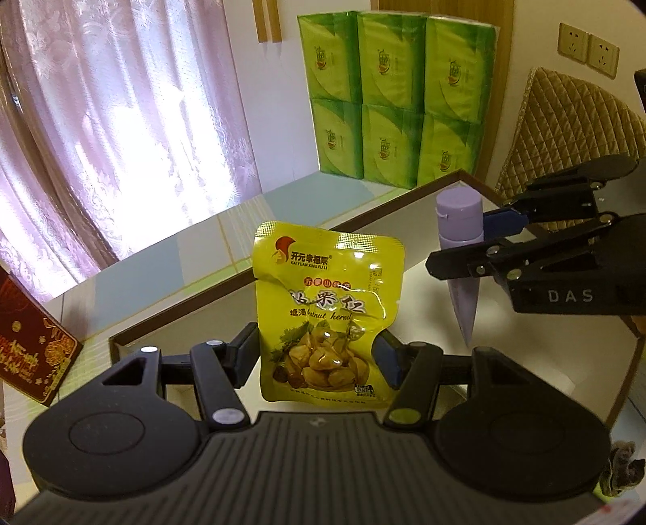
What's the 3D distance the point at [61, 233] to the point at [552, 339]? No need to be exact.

148cm.

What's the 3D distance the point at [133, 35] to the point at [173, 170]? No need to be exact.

61cm.

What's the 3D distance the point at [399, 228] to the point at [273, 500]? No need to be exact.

25cm.

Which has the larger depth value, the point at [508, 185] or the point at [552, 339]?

The point at [508, 185].

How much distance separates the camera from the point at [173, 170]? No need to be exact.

113cm.

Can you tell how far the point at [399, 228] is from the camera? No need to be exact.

26cm.

